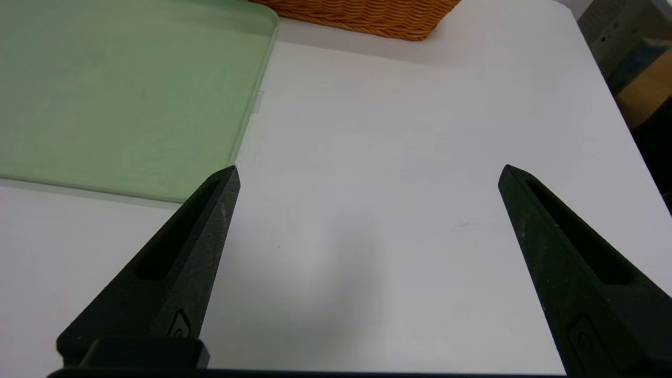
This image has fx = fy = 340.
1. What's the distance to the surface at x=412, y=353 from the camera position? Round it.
23 centimetres
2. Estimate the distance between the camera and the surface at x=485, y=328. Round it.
24 centimetres
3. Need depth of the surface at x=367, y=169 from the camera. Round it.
30 centimetres
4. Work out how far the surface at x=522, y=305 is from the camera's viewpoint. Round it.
25 centimetres
